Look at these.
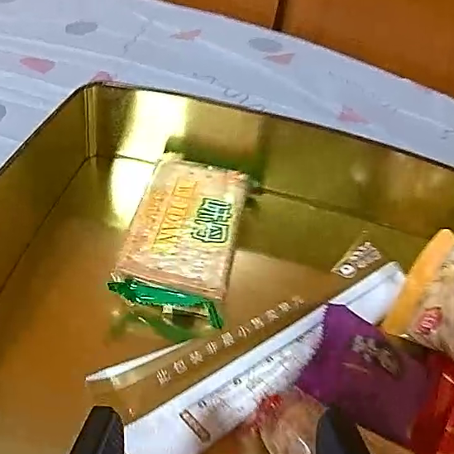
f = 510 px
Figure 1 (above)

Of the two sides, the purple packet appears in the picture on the right.
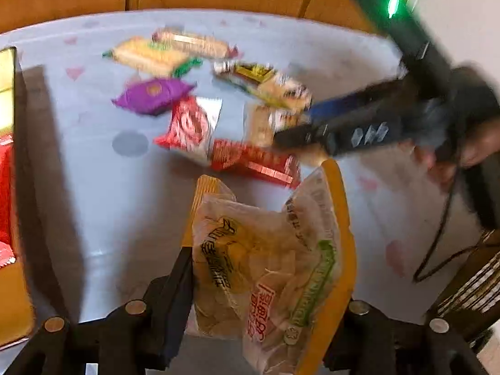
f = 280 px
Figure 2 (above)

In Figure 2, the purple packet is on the left.
